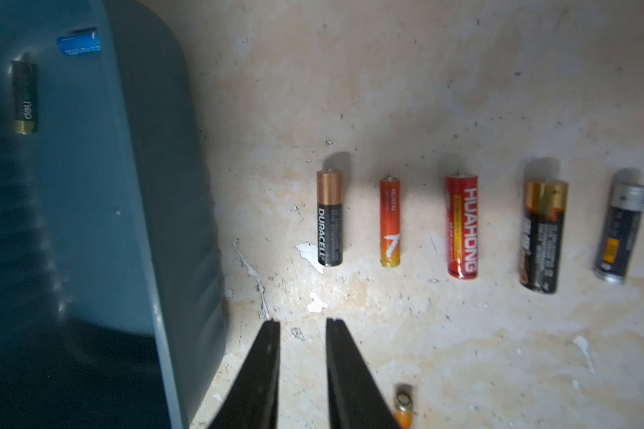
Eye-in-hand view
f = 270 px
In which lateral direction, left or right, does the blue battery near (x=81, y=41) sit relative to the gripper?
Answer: left
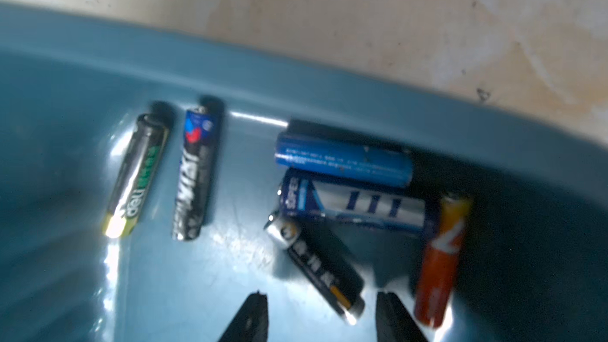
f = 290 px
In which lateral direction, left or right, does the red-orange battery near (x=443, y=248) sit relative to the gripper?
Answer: right
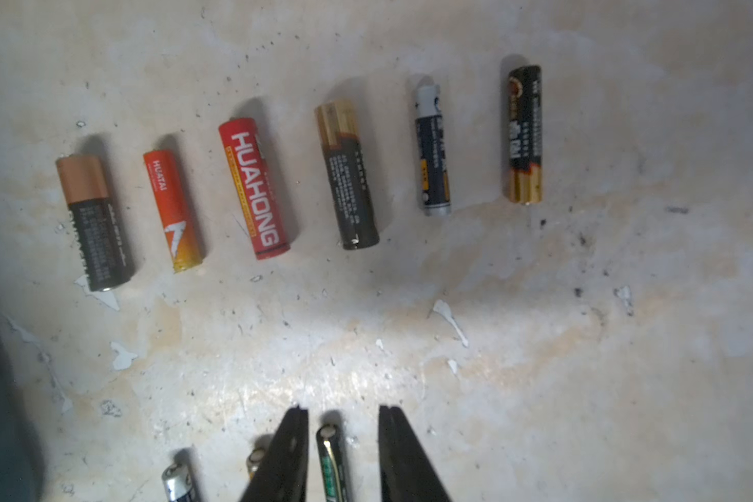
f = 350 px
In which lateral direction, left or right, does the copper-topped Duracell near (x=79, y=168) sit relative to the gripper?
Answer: left
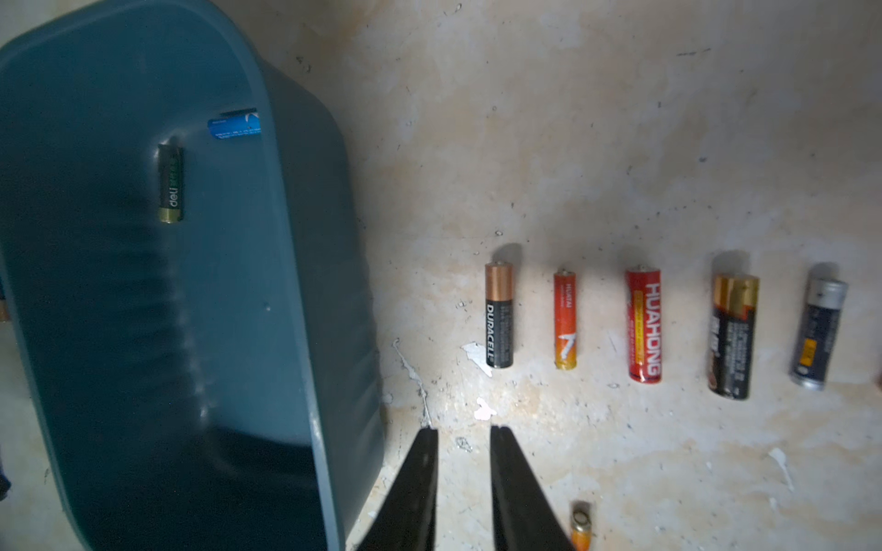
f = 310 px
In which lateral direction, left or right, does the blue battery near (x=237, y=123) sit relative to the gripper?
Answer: left
